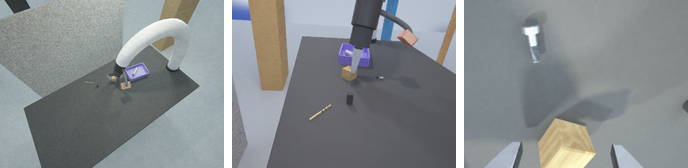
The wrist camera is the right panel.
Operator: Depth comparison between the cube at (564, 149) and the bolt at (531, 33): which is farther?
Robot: The cube
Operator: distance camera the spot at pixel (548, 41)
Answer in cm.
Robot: About 11.5 cm
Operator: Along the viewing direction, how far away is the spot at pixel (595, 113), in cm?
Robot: About 16.1 cm
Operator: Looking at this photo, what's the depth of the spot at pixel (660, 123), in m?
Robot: About 0.193 m
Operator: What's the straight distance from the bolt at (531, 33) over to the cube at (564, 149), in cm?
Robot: About 7.8 cm
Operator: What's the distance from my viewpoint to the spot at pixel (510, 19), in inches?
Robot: About 4.1 in
